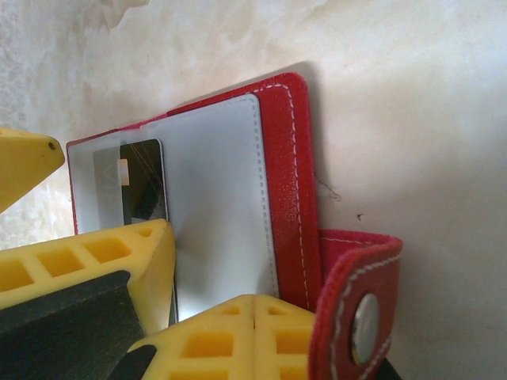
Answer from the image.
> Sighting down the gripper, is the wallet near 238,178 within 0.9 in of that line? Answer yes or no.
No.
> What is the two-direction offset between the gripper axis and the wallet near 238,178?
5 mm to the left and 36 mm up.
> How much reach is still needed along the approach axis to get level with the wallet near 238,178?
17 mm.
